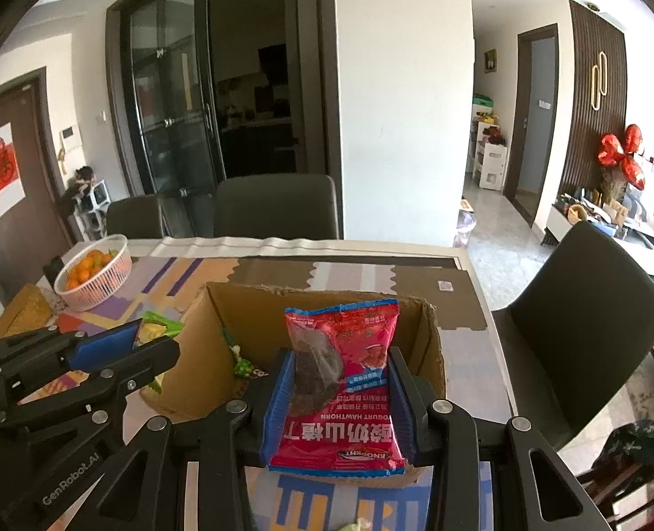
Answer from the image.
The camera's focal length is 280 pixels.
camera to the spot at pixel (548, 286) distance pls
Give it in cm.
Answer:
52.2cm
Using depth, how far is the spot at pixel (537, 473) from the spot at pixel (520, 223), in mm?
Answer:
2906mm
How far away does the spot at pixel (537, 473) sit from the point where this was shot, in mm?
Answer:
42mm
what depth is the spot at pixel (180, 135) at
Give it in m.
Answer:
1.412m
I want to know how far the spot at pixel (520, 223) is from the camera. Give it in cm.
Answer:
221.9cm
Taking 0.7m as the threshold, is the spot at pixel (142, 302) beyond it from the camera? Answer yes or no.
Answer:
No
